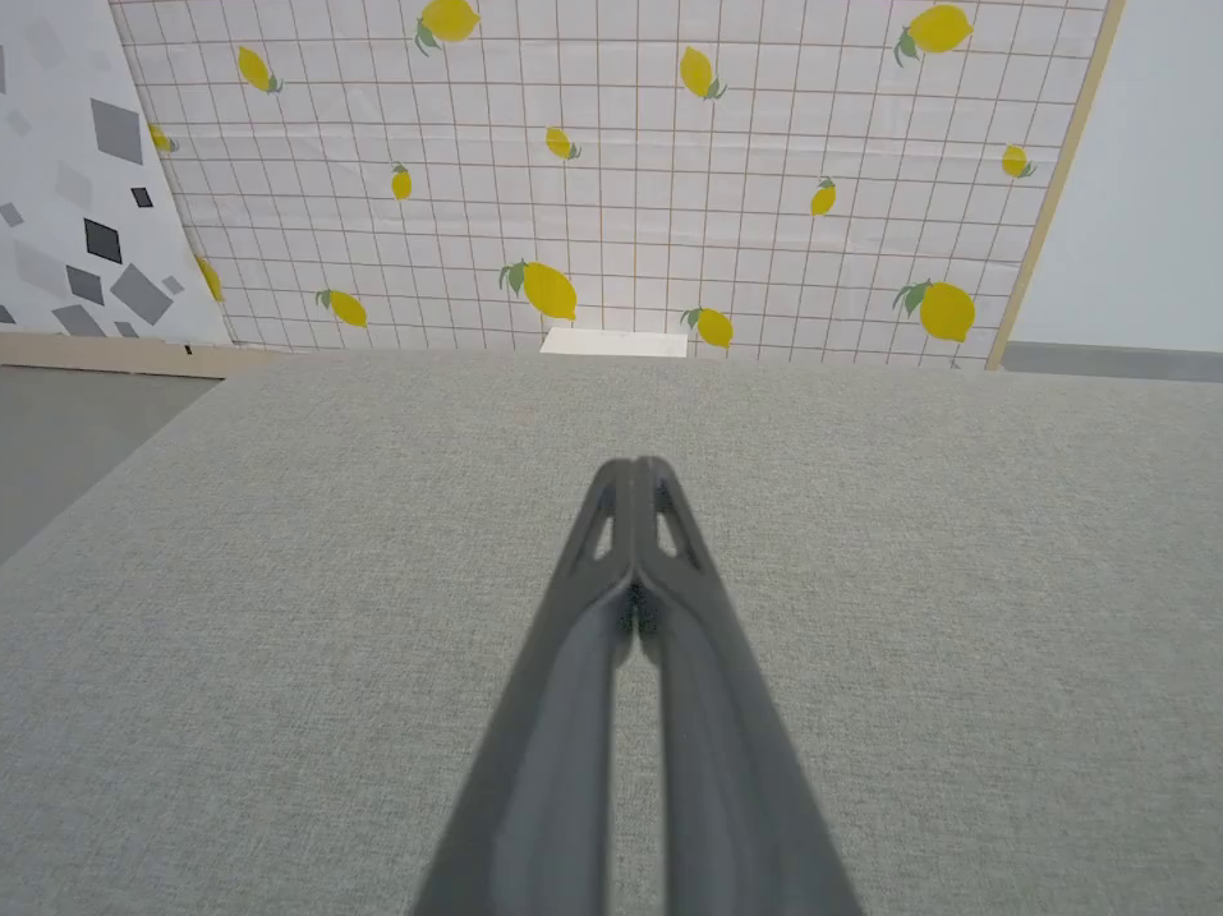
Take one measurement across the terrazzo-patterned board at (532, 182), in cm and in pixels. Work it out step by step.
Physical span ≈ 126.2 cm
Edges: (170, 182), (1052, 182)
Apparent span = 1052 - 170 = 882 px
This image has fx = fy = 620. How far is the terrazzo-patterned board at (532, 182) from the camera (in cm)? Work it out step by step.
Depth = focal length × physical span / apparent span = 620 × 126.2 / 882 = 88.7 cm
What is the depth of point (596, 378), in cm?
42.8
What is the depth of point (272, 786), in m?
0.206
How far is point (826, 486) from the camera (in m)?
0.322
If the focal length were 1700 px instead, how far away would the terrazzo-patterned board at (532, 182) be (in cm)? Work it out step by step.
Depth = focal length × physical span / apparent span = 1700 × 126.2 / 882 = 243.2 cm
